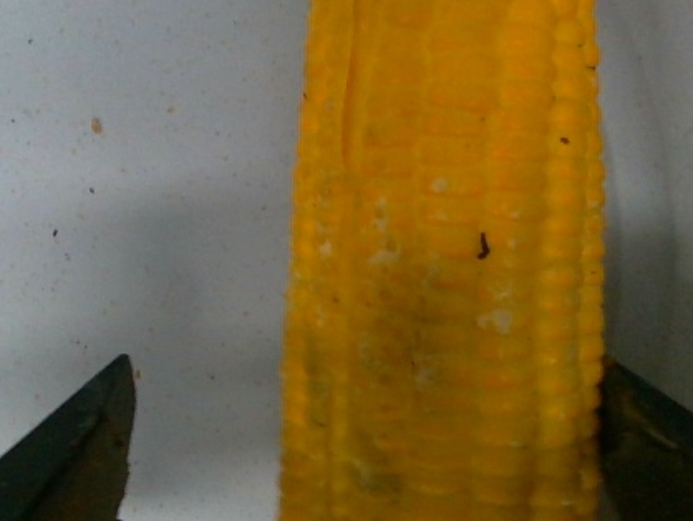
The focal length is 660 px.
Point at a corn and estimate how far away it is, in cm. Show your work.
Position in the image: (438, 482)
Opposite edges: (294, 213), (601, 218)
Size in the image = √((601 - 294)² + (218 - 213)²) = 307 px
Real size ≈ 4.3 cm
Distance = focal length · real size / size in the image = 660 · 4.3 / 307 = 9.2 cm
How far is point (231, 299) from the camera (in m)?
0.131
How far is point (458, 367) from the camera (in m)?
0.084
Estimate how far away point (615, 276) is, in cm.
12.3
